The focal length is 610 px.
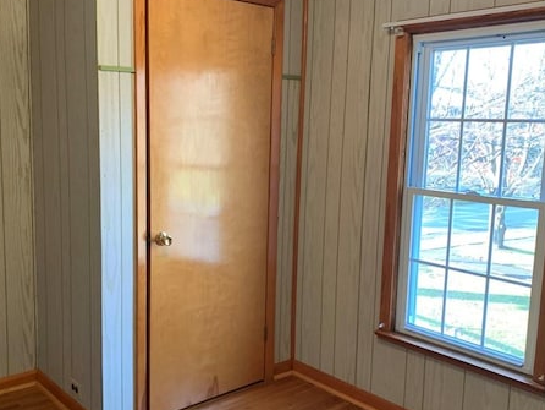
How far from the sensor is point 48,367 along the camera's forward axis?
3.17m

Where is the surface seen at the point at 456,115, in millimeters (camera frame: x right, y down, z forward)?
(806, -392, 2755)

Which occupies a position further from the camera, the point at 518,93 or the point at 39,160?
the point at 39,160

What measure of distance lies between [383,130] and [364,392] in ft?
4.40

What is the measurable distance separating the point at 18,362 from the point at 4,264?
1.81 feet

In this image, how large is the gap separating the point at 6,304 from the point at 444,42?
2.51 m

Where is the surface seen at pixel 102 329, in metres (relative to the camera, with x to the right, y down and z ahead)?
(-0.77, 0.56, 2.71)

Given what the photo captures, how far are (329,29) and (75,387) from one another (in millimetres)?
2203

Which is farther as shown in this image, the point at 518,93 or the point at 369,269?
the point at 369,269

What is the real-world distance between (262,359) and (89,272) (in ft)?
3.77

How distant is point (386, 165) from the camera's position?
2.97 meters

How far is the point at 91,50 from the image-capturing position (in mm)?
2558

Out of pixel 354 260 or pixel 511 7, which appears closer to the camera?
pixel 511 7

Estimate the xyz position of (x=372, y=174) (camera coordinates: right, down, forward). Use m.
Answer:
(0.49, -0.15, 3.05)

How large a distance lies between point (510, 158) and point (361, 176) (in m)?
0.74

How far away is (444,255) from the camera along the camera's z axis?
2849 mm

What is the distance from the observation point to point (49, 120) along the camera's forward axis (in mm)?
2933

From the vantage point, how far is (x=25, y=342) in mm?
3231

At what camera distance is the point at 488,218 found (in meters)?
2.67

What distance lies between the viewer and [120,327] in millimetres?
2766

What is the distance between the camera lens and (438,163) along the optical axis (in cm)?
285
